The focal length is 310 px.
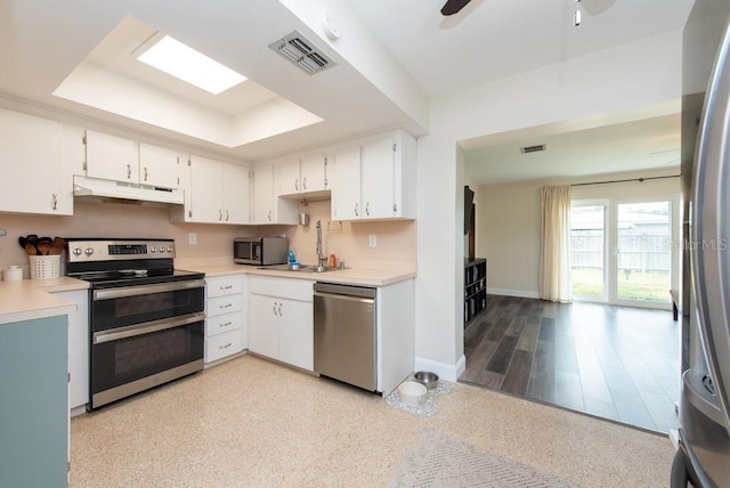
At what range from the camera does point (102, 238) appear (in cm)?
263

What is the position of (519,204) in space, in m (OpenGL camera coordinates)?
(3.19, 0.81, -6.32)

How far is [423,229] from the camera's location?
2.77 meters

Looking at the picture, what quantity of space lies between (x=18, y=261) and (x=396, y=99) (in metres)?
3.06

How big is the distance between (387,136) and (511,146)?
2193mm

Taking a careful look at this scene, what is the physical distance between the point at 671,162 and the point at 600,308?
8.30 feet

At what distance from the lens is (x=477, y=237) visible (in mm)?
6742

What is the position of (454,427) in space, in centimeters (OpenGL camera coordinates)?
(59, -121, -201)

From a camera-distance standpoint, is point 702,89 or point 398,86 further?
point 398,86

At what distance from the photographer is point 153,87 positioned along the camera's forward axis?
254cm

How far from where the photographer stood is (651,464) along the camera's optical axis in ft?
5.51

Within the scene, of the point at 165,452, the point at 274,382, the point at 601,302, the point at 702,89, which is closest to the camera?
the point at 702,89

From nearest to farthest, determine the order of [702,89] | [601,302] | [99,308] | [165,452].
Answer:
1. [702,89]
2. [165,452]
3. [99,308]
4. [601,302]

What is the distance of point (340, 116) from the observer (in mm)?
2373

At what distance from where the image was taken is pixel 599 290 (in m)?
5.71

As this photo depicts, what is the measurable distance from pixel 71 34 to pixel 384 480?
2748 mm

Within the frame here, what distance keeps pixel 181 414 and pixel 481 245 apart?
616 centimetres

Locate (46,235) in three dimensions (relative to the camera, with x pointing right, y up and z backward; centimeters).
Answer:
(-253, 7, -243)

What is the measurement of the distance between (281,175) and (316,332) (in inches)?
70.3

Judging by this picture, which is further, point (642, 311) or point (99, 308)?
point (642, 311)

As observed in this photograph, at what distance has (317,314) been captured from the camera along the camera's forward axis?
257 cm

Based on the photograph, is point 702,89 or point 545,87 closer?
point 702,89

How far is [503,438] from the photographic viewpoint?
1904mm
